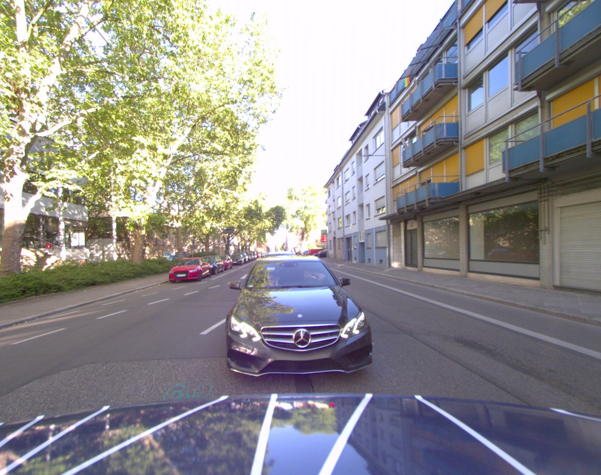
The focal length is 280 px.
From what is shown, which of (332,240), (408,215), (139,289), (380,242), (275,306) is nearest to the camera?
(275,306)

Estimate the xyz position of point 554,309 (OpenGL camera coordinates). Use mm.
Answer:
(6402, -1852, -7685)

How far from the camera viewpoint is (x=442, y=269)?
15.6 m

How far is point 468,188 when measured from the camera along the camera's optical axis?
1371 cm

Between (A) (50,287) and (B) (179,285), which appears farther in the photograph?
(B) (179,285)

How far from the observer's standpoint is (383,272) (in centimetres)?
1903

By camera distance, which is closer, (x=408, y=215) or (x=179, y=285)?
(x=179, y=285)

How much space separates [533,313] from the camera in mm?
7398

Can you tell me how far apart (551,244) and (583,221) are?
3.39ft

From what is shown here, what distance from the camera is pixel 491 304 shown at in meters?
8.82

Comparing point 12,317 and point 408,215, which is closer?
point 12,317

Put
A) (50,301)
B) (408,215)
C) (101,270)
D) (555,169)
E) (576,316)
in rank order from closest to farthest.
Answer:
(576,316)
(555,169)
(50,301)
(101,270)
(408,215)

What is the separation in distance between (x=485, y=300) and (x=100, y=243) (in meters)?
45.4

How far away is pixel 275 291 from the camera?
17.8ft

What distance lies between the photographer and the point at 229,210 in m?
45.2

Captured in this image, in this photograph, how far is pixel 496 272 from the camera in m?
12.0

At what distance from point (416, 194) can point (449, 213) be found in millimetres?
1853

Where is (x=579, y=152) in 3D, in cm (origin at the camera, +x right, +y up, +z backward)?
(666, 201, -759)

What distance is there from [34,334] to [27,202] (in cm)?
671

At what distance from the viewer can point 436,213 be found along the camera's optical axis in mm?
16108

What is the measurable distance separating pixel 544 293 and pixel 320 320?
9984 millimetres

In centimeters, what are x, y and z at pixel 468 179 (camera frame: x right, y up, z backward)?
(751, 260, -1370)

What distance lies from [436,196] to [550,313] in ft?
24.8
